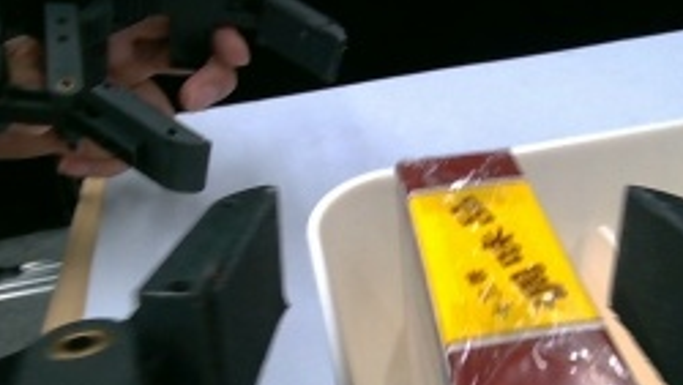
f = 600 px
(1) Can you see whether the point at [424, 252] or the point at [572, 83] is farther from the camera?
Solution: point at [572, 83]
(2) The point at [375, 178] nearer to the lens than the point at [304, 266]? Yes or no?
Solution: yes
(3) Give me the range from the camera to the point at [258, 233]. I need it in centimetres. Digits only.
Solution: 8.6
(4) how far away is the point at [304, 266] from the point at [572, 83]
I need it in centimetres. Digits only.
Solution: 24.0
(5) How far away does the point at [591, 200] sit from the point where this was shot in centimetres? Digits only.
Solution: 18.7
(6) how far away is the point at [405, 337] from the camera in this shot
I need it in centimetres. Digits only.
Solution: 19.9
